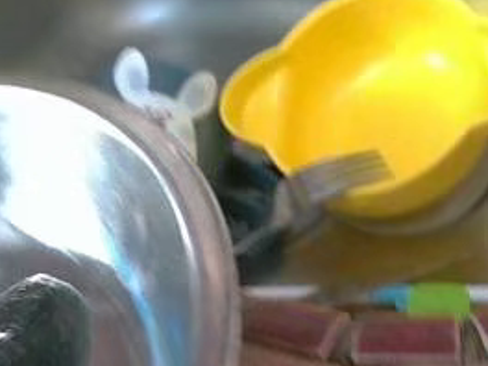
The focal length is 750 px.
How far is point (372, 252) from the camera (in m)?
0.35
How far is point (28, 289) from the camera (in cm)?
9.3
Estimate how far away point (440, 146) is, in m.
0.33
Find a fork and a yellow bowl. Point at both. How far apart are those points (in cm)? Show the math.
Fork: pixel (300, 198), depth ≈ 33.3 cm
Yellow bowl: pixel (394, 69), depth ≈ 35.6 cm
Difference in the image plane ≈ 7.9 cm
Depth difference = 35.6 − 33.3 = 2.3 cm
Straight-line distance = √(difference in the image plane² + depth difference²) = √(7.9² + 2.3²) = 8.2 cm
